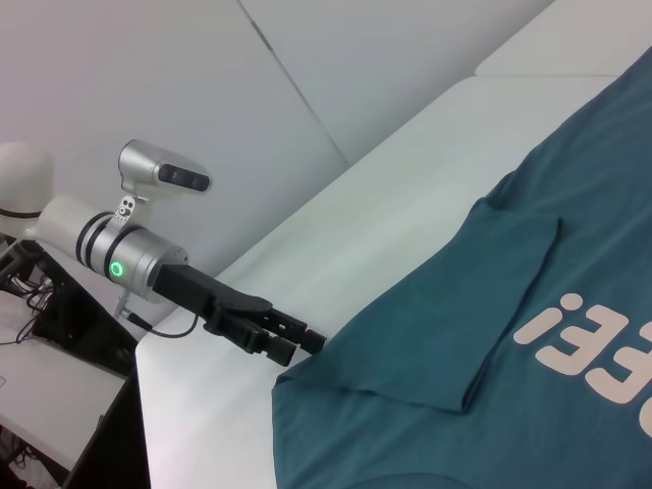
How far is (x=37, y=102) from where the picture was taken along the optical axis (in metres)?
0.773

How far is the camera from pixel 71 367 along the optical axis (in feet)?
5.610

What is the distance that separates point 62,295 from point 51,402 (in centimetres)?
34.7

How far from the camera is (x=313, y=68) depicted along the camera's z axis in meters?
0.873

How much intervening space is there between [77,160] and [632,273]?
675 mm

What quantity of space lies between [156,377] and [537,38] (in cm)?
65.0

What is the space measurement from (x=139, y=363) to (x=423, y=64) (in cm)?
57.6

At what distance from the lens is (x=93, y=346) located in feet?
5.624

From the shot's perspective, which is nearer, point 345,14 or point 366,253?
point 366,253

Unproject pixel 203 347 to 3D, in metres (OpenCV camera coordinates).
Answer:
(-0.148, 0.115, 0.710)

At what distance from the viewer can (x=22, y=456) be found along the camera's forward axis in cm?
177.6

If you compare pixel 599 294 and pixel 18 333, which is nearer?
pixel 599 294

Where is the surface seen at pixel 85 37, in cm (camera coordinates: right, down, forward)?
(-30.5, -26.0, 77.1)

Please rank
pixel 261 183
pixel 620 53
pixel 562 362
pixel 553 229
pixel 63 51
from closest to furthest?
pixel 562 362 < pixel 553 229 < pixel 620 53 < pixel 63 51 < pixel 261 183

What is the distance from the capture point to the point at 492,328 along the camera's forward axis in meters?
0.437

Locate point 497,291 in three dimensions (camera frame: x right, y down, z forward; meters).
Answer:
(0.124, 0.033, 0.463)

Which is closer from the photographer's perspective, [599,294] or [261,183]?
[599,294]

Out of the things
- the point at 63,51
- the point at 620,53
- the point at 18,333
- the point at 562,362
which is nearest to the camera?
the point at 562,362

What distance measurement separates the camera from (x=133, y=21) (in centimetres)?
78.3

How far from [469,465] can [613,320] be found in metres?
0.126

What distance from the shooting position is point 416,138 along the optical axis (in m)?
0.818

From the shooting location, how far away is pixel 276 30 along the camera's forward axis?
33.09 inches

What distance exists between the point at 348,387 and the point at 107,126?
1.711 ft
